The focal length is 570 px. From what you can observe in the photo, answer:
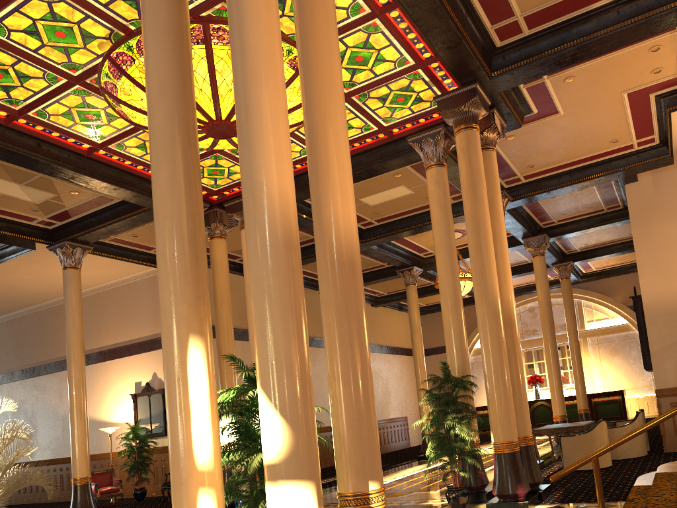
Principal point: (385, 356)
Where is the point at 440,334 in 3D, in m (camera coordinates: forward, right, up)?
(26.68, 2.63, 1.03)

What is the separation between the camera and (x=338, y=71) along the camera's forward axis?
4.62 metres

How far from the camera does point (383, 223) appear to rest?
14.3 metres

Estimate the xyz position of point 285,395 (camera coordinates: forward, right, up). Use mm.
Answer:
(3539, -603, -238)

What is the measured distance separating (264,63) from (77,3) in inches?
150

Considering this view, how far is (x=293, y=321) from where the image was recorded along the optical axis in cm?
362

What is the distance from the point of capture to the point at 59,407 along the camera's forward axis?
17884 millimetres

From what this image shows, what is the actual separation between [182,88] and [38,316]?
17.3m

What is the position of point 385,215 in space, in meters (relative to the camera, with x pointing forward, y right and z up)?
(13.76, -0.02, 3.38)

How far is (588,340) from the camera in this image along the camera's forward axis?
23.5 metres

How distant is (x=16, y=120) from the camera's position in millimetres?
8023

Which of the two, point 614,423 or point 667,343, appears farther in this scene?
point 614,423

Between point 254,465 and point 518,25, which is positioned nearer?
point 254,465

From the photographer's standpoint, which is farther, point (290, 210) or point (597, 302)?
point (597, 302)

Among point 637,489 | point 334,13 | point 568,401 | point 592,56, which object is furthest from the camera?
point 568,401

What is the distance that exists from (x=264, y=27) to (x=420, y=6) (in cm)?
328

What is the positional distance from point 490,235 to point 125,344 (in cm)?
1243

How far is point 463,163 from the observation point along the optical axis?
8154mm

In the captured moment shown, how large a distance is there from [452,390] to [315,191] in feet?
14.9

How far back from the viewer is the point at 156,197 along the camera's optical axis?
4110 mm

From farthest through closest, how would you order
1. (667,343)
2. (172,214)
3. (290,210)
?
1. (667,343)
2. (172,214)
3. (290,210)

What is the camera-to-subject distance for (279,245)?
3.65m

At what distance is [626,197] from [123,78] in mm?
11235
